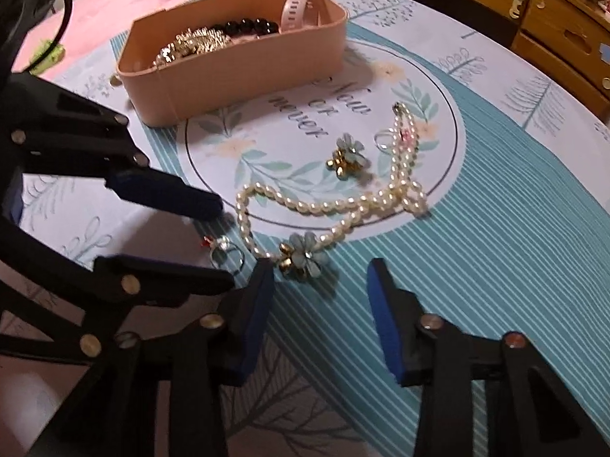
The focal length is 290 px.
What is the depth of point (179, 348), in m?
0.062
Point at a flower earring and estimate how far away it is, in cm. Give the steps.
Position in the image: (346, 160)
Endpoints: (334, 171), (361, 143)
Span in the image = √((361 - 334)² + (171 - 143)²) = 39 px
Actual span ≈ 2.2 cm
Depth = focal length · actual span / span in the image = 290 · 2.2 / 39 = 16.4 cm
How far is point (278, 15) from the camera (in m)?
0.264
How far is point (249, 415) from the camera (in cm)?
9.6
